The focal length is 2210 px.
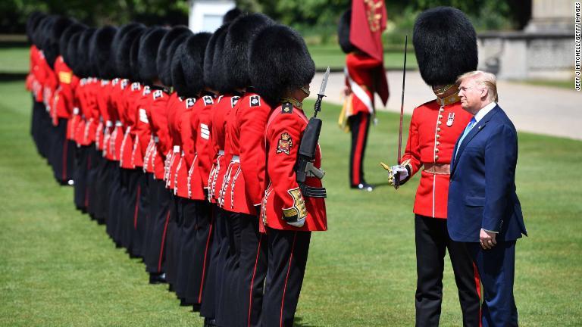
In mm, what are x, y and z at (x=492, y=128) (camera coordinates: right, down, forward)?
(1020, -179, 11203)

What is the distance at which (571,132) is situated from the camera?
115 feet

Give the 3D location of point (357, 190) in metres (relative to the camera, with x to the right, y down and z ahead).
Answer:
(0.77, 0.31, 25.64)

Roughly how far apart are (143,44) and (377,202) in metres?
6.45

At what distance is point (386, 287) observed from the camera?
16.3 meters

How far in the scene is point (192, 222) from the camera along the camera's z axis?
15242mm

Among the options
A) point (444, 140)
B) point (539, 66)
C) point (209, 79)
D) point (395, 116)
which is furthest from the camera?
point (539, 66)

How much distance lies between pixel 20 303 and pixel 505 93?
3383 cm

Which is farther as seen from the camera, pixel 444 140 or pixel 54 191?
pixel 54 191

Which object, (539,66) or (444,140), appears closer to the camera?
(444,140)

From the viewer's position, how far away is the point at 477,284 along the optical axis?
1202 centimetres

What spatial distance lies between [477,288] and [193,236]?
11.7 feet

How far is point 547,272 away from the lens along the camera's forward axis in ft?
56.0

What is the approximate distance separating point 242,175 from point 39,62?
60.6 feet

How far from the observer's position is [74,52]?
24.5 m

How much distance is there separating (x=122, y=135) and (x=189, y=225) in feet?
12.6

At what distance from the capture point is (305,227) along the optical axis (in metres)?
11.9

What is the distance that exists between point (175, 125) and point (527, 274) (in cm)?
337

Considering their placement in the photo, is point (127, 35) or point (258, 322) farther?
point (127, 35)

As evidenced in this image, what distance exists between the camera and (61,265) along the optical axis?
18187mm

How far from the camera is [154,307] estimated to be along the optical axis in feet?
50.1

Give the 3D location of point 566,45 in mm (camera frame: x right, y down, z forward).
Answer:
(7442, -3184, 59687)

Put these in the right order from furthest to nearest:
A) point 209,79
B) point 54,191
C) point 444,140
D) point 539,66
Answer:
point 539,66
point 54,191
point 209,79
point 444,140
